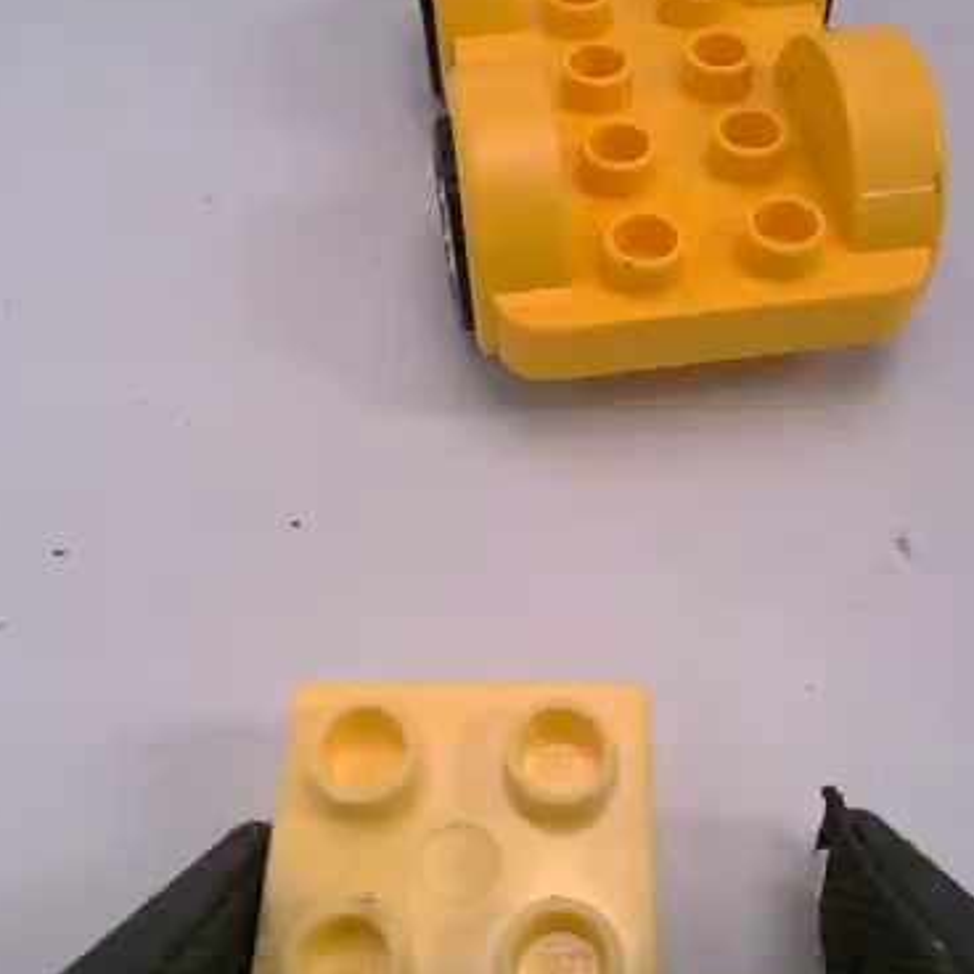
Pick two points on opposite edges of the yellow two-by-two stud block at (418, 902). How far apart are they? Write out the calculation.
True size: about 3.1 cm
Opposite edges: (263, 902), (655, 902)
Size in the image = 655 - 263 = 392 px
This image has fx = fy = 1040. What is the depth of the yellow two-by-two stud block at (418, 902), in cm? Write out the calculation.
Depth = focal length * true size / size in the image = 1040 * 3.1 / 392 = 8.2 cm
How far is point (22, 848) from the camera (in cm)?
10.3
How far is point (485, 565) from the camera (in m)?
0.120
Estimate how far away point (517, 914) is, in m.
0.079
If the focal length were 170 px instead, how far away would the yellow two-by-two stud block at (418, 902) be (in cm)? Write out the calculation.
Depth = focal length * true size / size in the image = 170 * 3.1 / 392 = 1.3 cm
